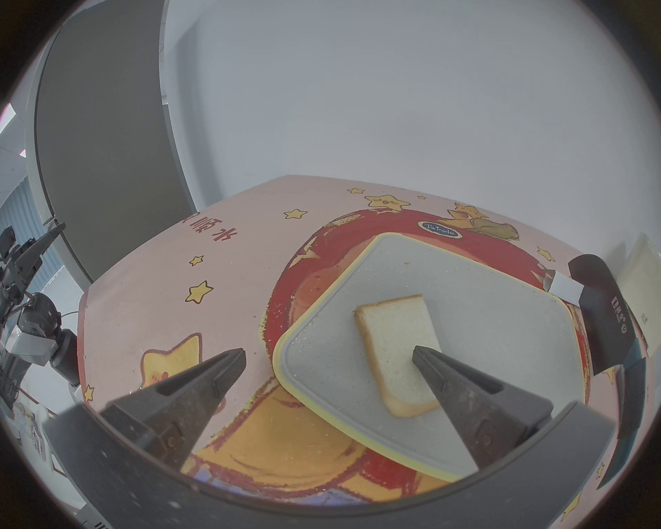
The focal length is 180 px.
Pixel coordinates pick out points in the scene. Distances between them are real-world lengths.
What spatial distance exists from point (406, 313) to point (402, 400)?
58mm

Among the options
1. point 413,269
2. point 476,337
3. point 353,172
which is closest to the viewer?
point 476,337

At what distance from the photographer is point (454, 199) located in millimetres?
335

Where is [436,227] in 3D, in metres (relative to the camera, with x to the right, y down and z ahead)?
(0.157, -0.055, 0.238)

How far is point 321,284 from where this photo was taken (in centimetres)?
15.8

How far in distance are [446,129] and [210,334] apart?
1.591ft

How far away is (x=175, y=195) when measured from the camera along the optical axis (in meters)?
0.513

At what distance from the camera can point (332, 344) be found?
11.3 centimetres

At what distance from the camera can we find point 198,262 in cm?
19.2

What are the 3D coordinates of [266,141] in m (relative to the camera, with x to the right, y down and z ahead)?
(-0.197, -0.388, 0.479)

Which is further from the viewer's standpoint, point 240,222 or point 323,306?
point 240,222

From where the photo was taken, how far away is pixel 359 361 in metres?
0.103

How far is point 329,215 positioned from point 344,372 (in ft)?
0.734

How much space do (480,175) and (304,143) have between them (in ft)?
1.436

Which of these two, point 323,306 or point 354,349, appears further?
point 323,306

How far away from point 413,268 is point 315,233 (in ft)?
0.413

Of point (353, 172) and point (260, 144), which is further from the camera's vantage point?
point (260, 144)

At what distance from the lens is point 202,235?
0.806 ft

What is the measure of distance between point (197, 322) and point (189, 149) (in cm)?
106.0

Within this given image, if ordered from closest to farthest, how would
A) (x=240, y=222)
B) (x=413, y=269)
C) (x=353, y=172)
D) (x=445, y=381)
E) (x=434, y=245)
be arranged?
1. (x=445, y=381)
2. (x=413, y=269)
3. (x=434, y=245)
4. (x=240, y=222)
5. (x=353, y=172)

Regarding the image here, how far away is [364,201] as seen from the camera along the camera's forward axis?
31.1 centimetres

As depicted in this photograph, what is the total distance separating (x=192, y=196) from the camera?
929 millimetres

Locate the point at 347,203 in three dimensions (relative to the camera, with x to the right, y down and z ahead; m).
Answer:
(0.032, -0.109, 0.308)
